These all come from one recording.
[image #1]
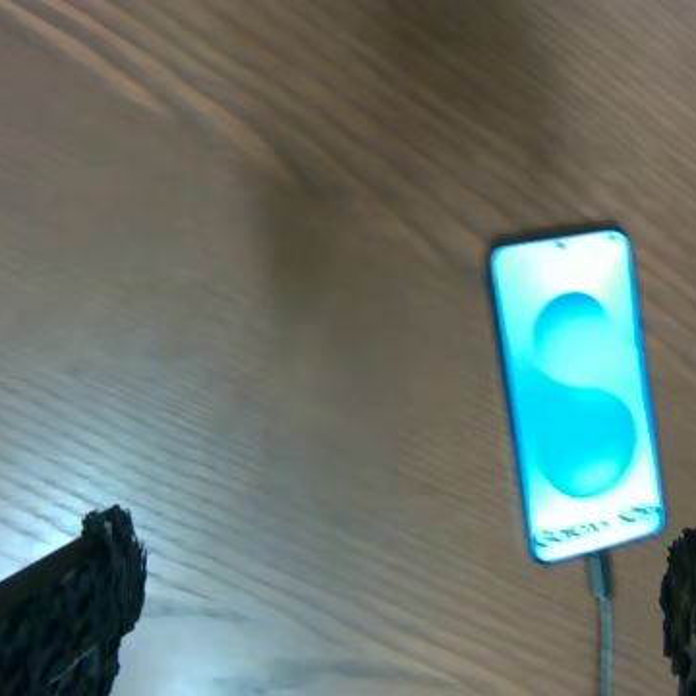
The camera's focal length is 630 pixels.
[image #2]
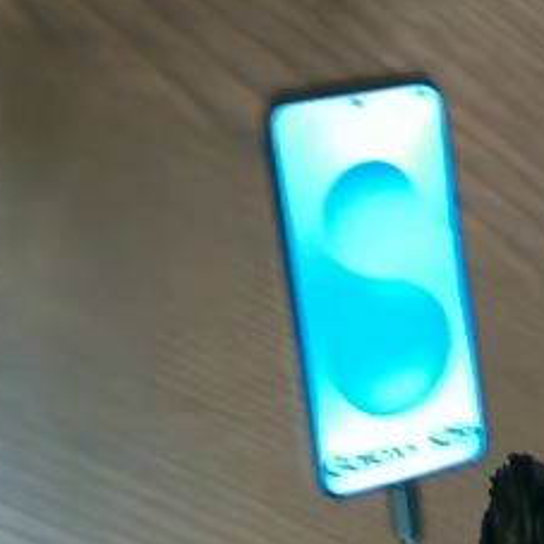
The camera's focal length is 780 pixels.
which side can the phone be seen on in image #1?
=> right
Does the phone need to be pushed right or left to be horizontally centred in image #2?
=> left
